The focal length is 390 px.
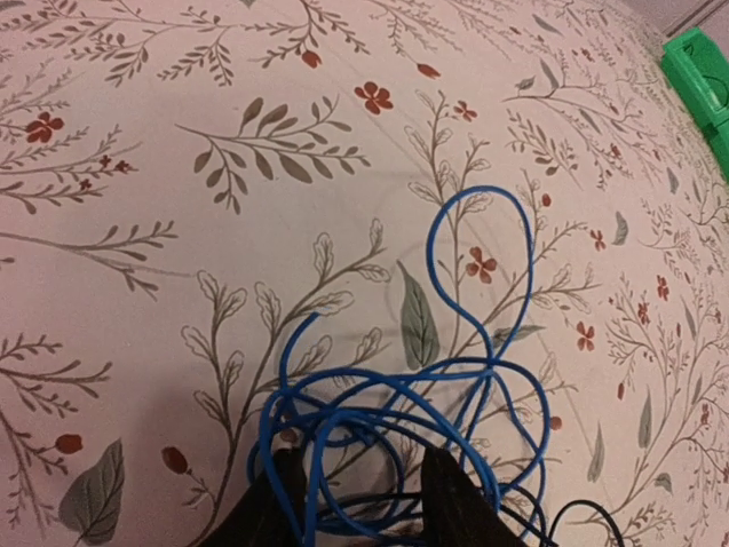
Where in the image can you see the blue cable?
(432, 245)

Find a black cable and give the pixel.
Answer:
[580,504]

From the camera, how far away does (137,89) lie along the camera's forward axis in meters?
0.113

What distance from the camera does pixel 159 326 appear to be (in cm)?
9.6

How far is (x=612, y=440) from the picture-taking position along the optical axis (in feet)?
0.462

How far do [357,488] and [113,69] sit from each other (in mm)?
167

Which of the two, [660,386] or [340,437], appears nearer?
[340,437]

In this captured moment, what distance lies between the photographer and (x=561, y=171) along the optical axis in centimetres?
17.9

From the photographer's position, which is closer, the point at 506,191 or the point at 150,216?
the point at 150,216

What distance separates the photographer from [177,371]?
9.5cm

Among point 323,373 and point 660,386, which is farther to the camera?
point 660,386

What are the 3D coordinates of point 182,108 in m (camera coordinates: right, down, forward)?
(-0.063, -0.057, 0.117)

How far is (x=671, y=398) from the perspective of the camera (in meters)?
0.165

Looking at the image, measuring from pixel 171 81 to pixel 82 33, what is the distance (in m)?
0.055

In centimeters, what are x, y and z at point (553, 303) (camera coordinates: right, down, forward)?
(7.8, 1.3, 14.8)

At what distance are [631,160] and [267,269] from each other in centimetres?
24.9

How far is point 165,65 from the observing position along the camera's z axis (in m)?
0.120

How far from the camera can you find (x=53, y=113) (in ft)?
0.325

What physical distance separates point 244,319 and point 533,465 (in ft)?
0.365
